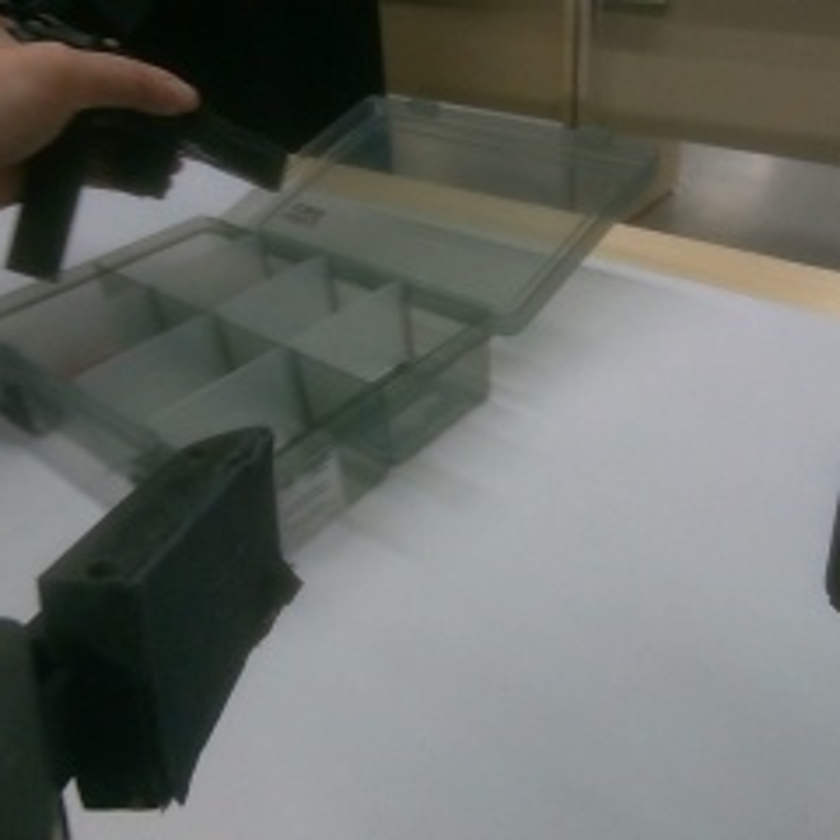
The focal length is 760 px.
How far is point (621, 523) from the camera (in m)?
0.27
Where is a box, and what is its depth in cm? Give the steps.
Position in the image: (183, 313)
Opposite edges: (91, 449), (651, 153)
Apparent size = √((651 - 91)² + (449 - 153)²) = 633 px
Physical size ≈ 28.1 cm
Distance from the camera = focal length × physical size / apparent size = 760 × 28.1 / 633 = 33.7 cm
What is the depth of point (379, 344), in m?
0.32
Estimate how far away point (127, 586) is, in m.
0.06
